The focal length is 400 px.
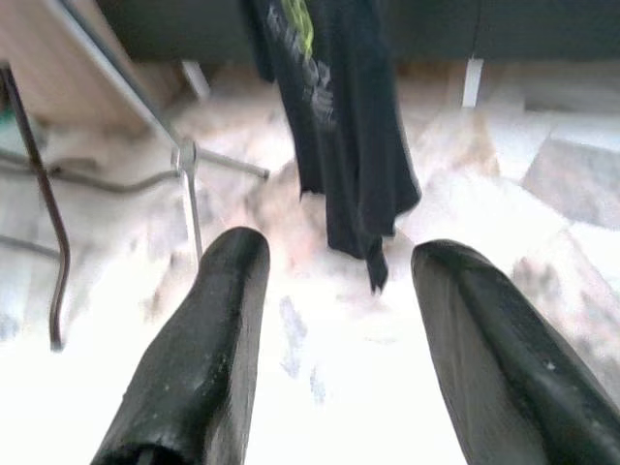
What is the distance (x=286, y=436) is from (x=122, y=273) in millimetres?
644

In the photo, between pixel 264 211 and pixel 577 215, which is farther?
pixel 264 211

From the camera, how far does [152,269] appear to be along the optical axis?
3.515ft

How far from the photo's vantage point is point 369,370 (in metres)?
0.792

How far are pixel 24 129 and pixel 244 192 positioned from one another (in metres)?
0.553

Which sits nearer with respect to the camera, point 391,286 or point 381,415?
point 381,415

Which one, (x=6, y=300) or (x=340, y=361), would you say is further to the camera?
(x=6, y=300)

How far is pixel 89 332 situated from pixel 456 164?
3.481 ft

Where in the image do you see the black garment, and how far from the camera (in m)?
(335, 117), 0.478 m

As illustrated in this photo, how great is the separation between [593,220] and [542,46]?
412mm

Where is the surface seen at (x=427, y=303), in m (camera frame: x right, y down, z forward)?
(0.028, 0.018, 0.097)

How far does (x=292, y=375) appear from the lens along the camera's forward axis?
0.817 metres

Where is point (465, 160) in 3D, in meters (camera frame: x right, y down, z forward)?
(0.425, -0.200, 1.094)

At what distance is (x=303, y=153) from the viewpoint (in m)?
0.808

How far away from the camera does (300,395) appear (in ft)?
2.587

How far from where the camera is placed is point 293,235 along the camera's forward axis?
1.048 meters

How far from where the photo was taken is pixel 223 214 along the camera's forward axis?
1153mm

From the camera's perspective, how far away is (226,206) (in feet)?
3.845
